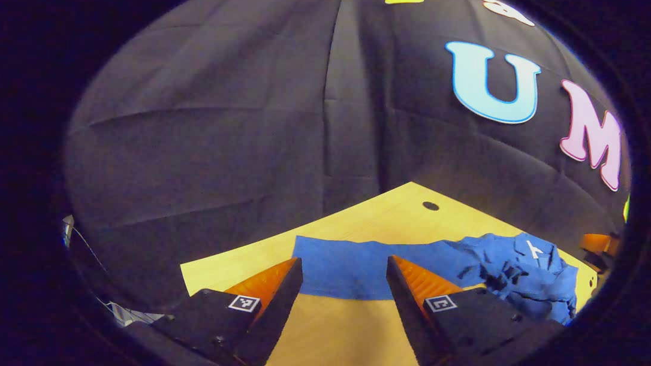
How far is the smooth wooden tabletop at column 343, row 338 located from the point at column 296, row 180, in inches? ~26.2 in.
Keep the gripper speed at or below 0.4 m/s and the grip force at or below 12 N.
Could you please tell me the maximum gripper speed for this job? 0.4 m/s
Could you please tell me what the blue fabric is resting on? The blue fabric is resting on the light wooden tabletop.
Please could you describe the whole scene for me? A pair of black and orange gripper jaws with square printed markers reaches over a light wooden table where a piece of blue fabric lies, partly bunched up on the right. Behind the table hangs a dark, creased curtain with colorful decorative letters on it, including a light blue U and a pink M.
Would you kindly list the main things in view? Blue fabric, wooden tabletop, dark curtain, decorative letters, gripper jaws
